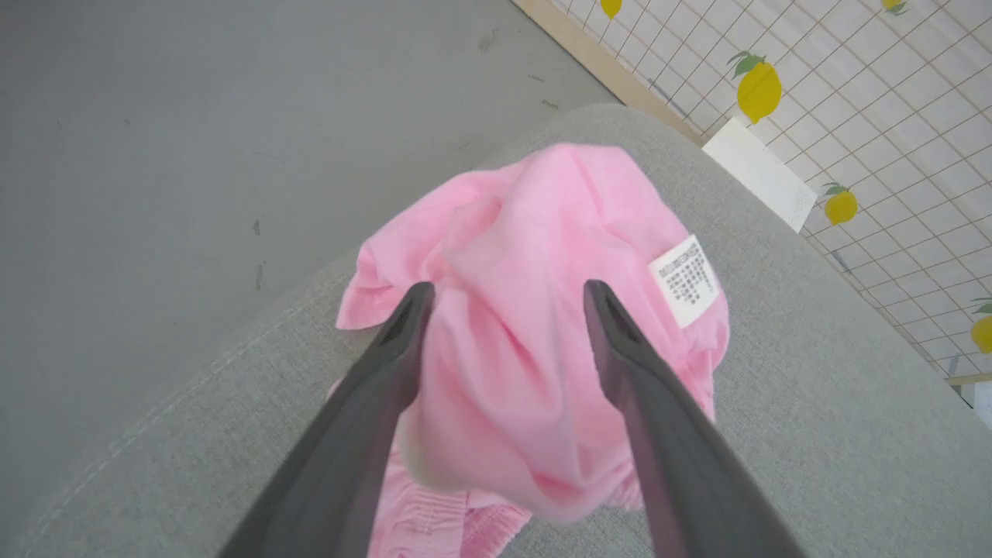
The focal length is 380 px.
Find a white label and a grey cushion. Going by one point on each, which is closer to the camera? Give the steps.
White label: at (686, 281), depth ≈ 12.4 cm
Grey cushion: at (814, 404), depth ≈ 21.0 cm
Depths: 12.4 < 21.0
Closer: white label
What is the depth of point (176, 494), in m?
0.15
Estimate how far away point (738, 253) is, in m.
0.25
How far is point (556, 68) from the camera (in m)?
0.82
